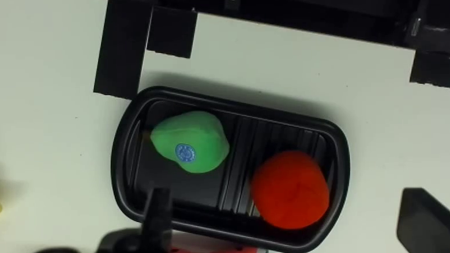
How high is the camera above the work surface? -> 48.1 centimetres
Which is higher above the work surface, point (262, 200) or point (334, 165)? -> Point (262, 200)
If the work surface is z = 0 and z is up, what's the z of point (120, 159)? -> 3.2 centimetres
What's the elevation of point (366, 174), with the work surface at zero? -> 0.0 centimetres
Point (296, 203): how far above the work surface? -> 7.3 centimetres
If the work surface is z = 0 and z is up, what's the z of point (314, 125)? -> 2.6 centimetres
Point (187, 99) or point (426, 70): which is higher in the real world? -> Point (187, 99)
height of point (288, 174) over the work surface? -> 6.6 centimetres
